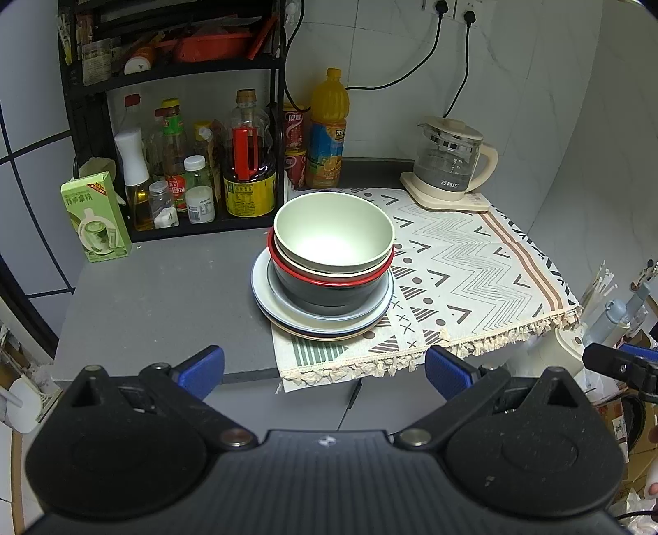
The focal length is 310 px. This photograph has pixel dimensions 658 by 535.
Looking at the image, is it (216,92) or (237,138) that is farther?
(216,92)

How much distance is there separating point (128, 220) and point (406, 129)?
2.315 feet

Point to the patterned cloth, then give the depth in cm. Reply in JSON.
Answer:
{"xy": [465, 264], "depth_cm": 56.2}

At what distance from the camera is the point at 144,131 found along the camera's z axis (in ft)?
1.631

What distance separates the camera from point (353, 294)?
0.370 metres

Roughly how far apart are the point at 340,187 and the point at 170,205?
1.278 feet

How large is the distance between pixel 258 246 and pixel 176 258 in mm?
154

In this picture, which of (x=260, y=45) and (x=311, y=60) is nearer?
(x=260, y=45)

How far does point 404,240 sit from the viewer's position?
0.592 metres

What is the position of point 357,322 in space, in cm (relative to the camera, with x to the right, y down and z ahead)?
(3.7, 5.9, 38.9)

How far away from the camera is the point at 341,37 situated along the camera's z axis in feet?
1.711

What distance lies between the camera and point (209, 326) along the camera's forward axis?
1.357 ft

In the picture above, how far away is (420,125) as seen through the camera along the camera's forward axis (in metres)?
0.631

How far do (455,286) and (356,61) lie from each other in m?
0.538

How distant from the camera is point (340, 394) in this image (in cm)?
53.3

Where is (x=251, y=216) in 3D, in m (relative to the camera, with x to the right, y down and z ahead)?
(-0.147, -0.113, 0.559)

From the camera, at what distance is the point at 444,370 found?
0.111 meters

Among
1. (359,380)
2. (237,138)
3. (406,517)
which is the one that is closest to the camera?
(406,517)

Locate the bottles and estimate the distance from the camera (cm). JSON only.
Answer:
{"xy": [247, 165], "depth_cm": 49.1}
